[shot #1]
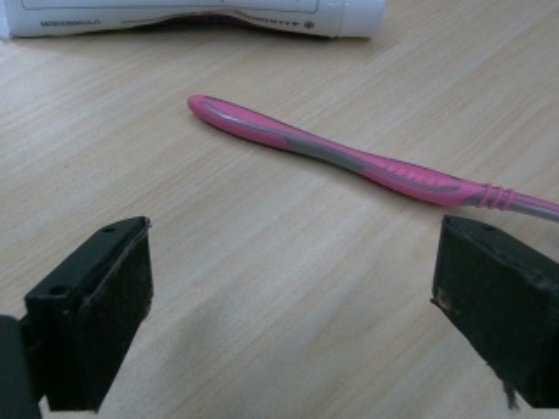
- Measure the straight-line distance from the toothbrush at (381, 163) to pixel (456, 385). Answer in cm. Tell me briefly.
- I'd say 7.8 centimeters.
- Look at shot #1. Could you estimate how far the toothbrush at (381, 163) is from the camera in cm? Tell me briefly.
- 14.6 centimeters, roughly.
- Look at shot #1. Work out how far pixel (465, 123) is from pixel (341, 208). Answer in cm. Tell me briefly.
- roughly 7.2 centimeters
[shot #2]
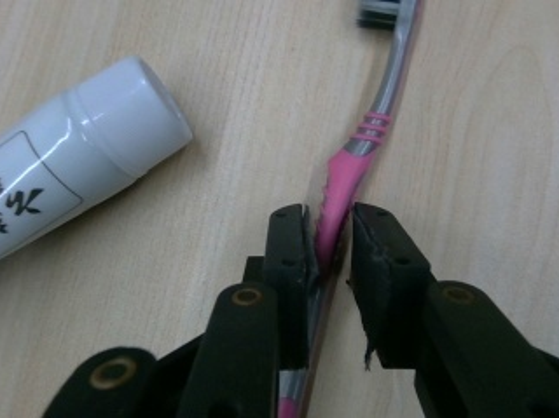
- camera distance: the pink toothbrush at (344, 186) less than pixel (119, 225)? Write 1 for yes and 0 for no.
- 1
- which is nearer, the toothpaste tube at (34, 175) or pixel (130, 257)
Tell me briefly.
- Looks like the toothpaste tube at (34, 175).
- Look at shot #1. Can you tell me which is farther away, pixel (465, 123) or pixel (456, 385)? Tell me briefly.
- That would be pixel (465, 123).
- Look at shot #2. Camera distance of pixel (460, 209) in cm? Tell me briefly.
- The camera is 11.0 centimeters from pixel (460, 209).
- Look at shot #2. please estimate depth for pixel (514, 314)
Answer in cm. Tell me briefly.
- Roughly 10.6 centimeters from the viewpoint.
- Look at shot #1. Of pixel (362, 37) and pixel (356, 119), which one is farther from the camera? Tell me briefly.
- It would be pixel (362, 37).
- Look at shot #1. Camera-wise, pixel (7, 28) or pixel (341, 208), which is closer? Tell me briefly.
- Closer: pixel (341, 208)
